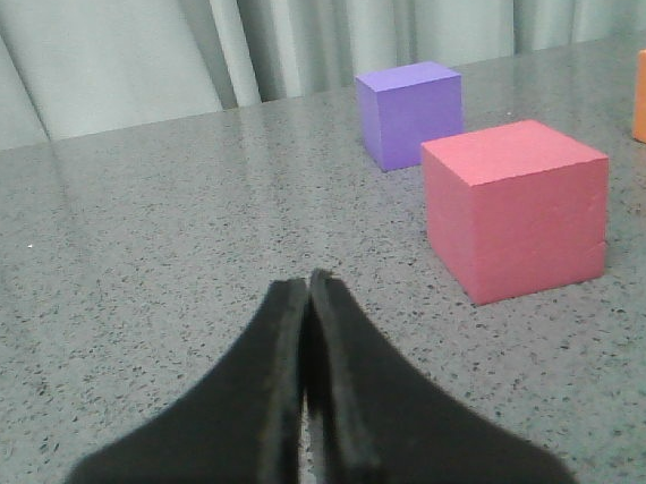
### Report the point-to-point distance between the purple cube at 409,103 and the pink-red cube at 517,189. Roughly is fine. Answer in a sentence.
The distance from the purple cube at 409,103 to the pink-red cube at 517,189 is 17 centimetres.

### Tell me how wide the pink-red cube at 517,189 is. Roughly is fine. Answer in a sentence.
In reality, the pink-red cube at 517,189 is 9 centimetres wide.

### In this picture, how far from the camera is the purple cube at 409,103? Roughly is fine. Answer in a sentence.
The camera sees the purple cube at 409,103 at a depth of 38 centimetres.

